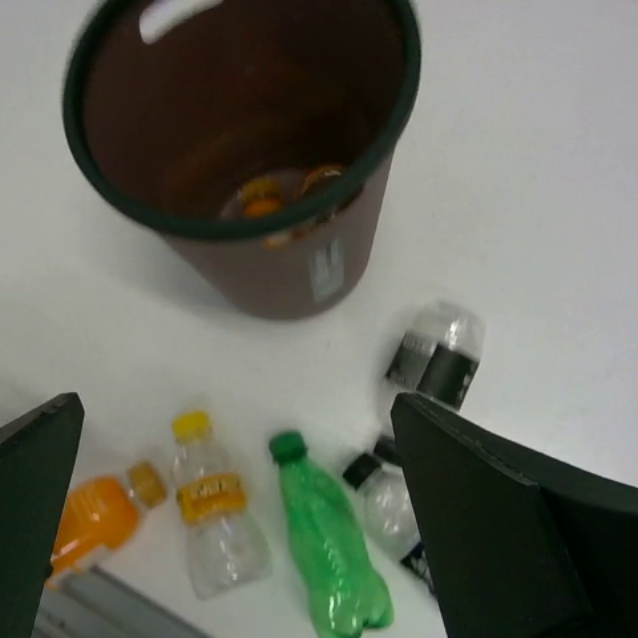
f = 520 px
If the robot picked up the yellow-orange cap at column 192, row 425, which horizontal direction would it need to carry it to reach the green bottle? Right
Toward the yellow-orange cap at column 192, row 425 in the image: is the green bottle moved up or down? Up
